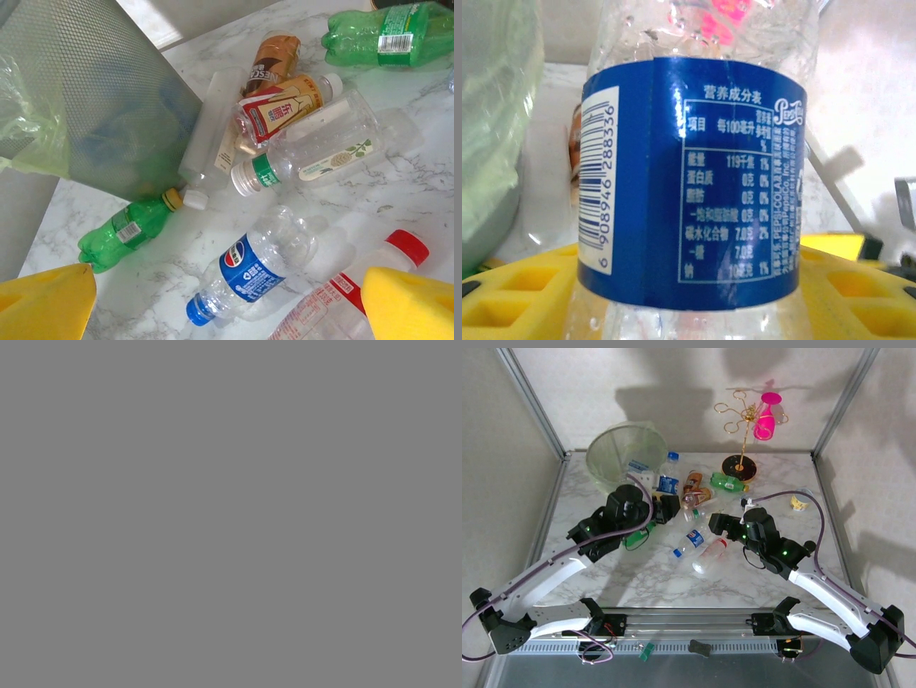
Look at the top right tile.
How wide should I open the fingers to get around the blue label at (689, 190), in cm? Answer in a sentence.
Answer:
The blue label at (689, 190) is roughly 5.3 centimeters across.
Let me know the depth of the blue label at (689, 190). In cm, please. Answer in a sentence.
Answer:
The distance from the camera to the blue label at (689, 190) is 5.4 centimeters.
